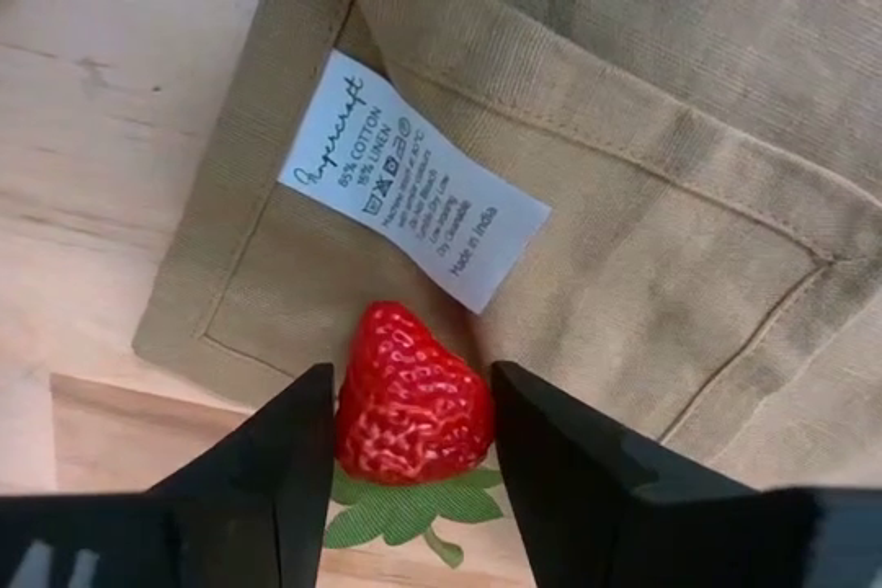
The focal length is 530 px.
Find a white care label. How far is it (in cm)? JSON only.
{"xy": [412, 180], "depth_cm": 9.2}
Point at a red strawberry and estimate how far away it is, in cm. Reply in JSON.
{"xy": [412, 405], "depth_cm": 9.1}
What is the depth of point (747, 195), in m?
0.09
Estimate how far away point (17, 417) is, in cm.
13.3
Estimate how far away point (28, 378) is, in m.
0.13
